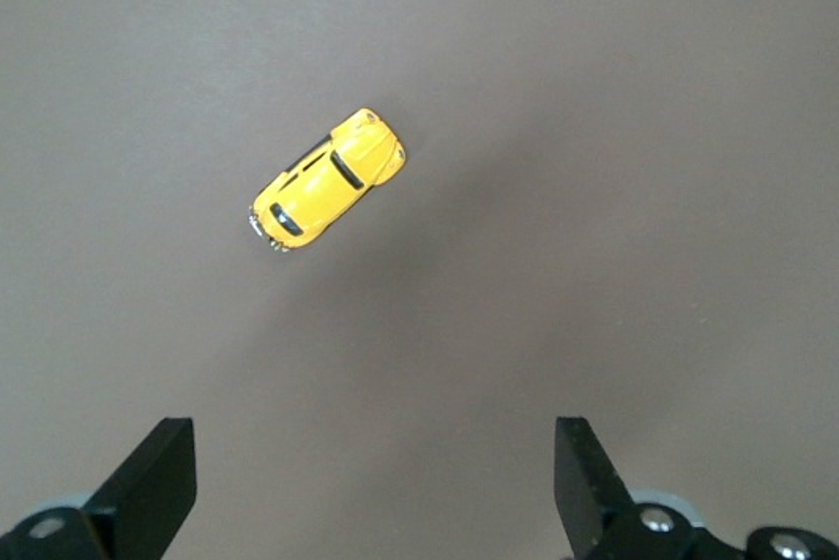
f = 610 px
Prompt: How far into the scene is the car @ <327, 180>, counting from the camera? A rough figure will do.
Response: 391 millimetres or so.

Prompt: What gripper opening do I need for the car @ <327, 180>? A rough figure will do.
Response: My estimate is 46 millimetres.

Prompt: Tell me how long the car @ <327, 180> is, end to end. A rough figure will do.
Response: Probably 111 millimetres.

